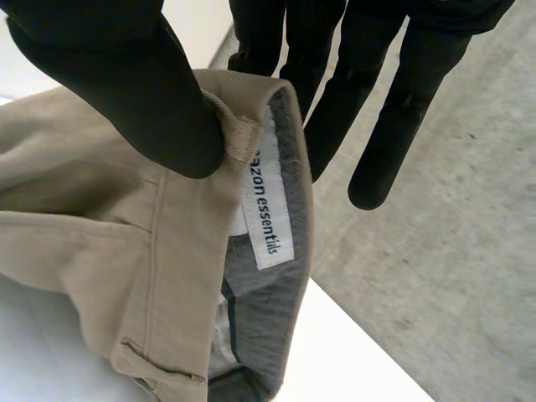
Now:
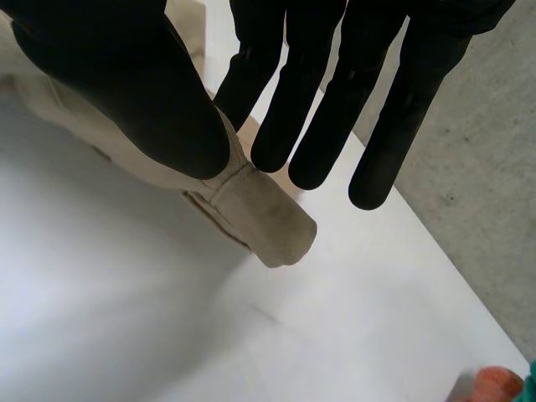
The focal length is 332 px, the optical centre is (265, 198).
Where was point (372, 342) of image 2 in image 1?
out of view
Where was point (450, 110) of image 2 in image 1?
[383, 235]
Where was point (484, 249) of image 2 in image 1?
[453, 372]
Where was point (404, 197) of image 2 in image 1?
[361, 325]
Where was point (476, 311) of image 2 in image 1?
out of view
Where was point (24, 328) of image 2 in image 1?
out of view
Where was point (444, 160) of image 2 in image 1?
[390, 283]
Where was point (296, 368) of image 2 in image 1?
out of view
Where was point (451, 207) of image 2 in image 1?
[409, 331]
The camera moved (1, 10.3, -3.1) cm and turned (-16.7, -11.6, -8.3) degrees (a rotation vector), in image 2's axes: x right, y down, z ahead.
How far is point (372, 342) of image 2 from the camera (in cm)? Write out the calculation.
Match in image 1: out of view, so can't triangulate
Estimated depth: about 39.0 cm
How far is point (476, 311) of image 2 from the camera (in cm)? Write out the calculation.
Match in image 1: out of view, so can't triangulate
Estimated depth: about 60.4 cm
